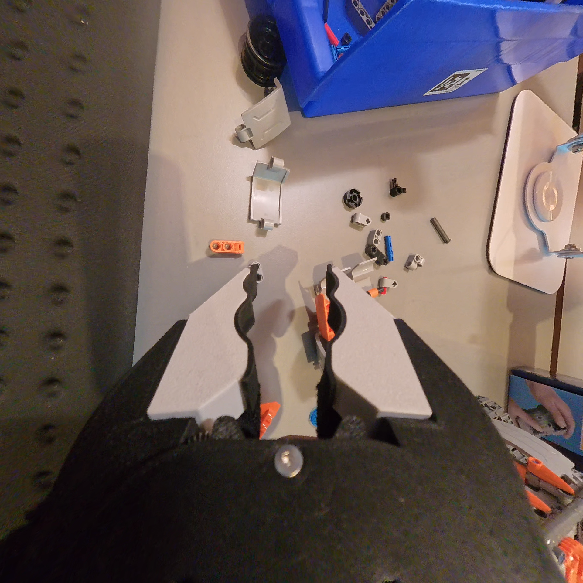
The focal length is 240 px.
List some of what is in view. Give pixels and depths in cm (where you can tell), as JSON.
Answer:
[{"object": "small grey connector", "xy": [259, 278]}, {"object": "white board", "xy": [515, 158], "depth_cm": 29.1}, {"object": "grey panel", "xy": [322, 345]}, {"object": "black tyre", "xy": [262, 50], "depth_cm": 16.2}, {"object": "orange beam", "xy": [227, 246], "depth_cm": 17.3}, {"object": "pale table", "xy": [195, 158], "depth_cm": 16.4}]

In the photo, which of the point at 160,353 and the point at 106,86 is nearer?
the point at 160,353

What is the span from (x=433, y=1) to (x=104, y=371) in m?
0.233

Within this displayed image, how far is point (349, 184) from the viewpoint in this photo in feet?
0.694

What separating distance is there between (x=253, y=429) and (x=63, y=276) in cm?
15.2

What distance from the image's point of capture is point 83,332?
12.9 cm

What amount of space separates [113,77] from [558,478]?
0.365 m

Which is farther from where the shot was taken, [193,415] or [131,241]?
[131,241]

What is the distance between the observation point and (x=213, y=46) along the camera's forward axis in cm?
16.5

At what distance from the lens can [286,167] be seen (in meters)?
0.189

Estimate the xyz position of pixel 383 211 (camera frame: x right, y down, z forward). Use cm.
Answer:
(8.5, -7.4, 22.6)

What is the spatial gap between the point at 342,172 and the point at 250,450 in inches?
8.41

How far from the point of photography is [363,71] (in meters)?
0.143

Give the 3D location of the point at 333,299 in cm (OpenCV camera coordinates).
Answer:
(1.8, 0.3, 10.4)

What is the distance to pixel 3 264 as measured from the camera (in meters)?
0.116

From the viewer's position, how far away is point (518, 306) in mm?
313

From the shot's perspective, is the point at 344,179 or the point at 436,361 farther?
the point at 344,179

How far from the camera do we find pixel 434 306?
0.841 ft
